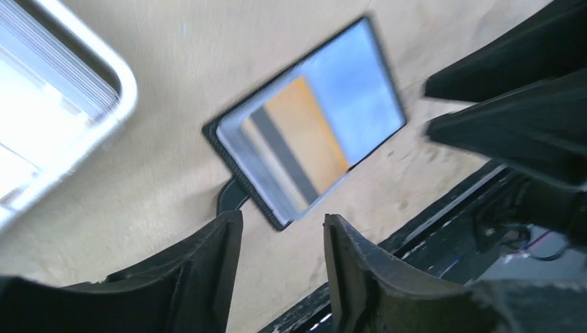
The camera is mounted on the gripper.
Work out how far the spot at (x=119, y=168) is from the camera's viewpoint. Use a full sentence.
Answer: The spot at (x=119, y=168) appears at a camera distance of 17.9 centimetres.
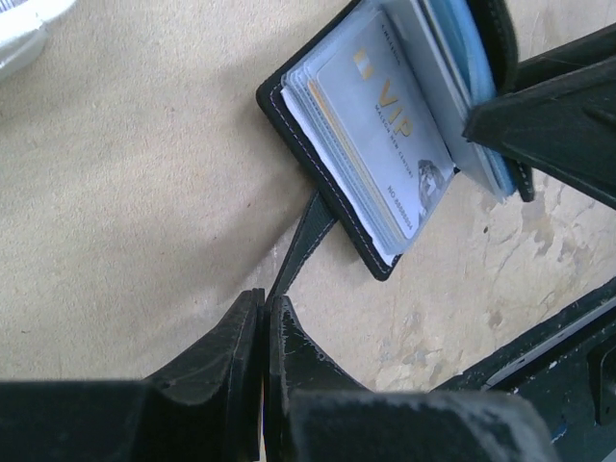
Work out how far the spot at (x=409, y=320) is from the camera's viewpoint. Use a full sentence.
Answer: The spot at (x=409, y=320) appears at a camera distance of 23.5 centimetres.
